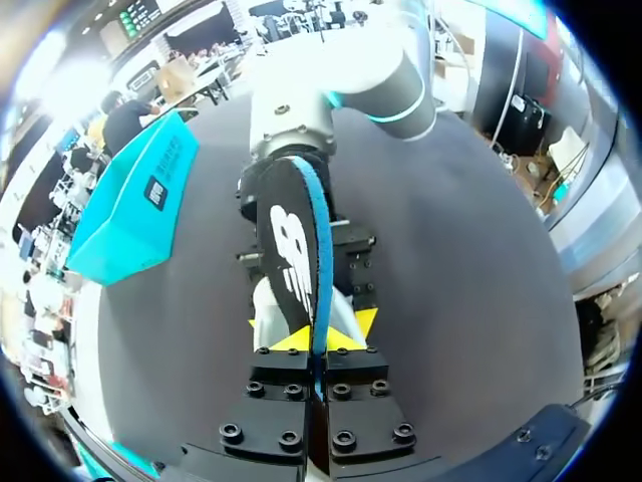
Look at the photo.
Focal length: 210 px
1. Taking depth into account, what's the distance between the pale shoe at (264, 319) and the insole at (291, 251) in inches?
2.4 inches.
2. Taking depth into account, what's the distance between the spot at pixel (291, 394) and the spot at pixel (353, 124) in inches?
17.2 inches.
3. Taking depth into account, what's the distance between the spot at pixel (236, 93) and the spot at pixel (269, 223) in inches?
93.6 inches.
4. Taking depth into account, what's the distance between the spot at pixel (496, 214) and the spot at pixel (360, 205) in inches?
8.5 inches.
